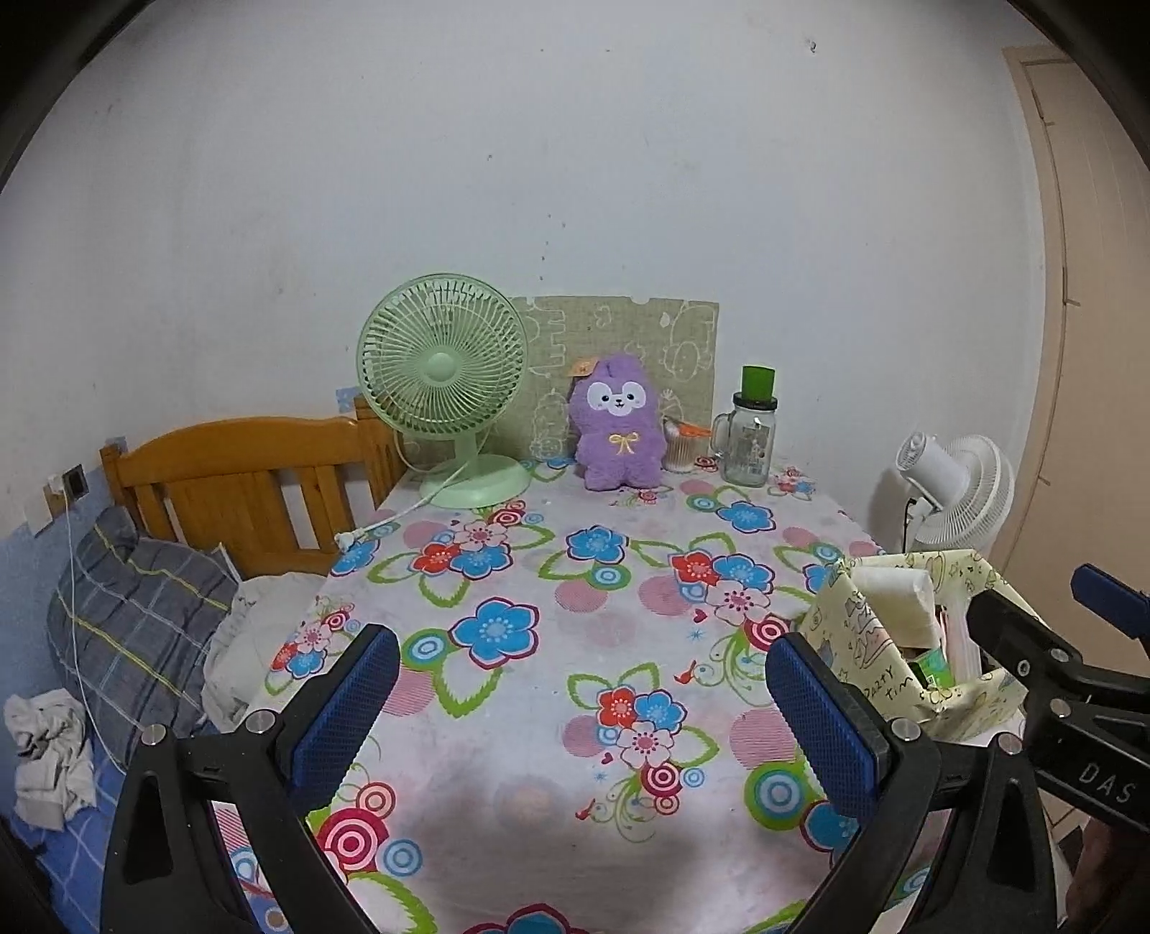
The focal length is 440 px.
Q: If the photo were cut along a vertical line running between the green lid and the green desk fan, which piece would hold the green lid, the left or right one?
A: right
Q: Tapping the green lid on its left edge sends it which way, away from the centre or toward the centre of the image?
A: away from the centre
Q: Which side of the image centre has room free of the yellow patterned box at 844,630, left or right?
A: left
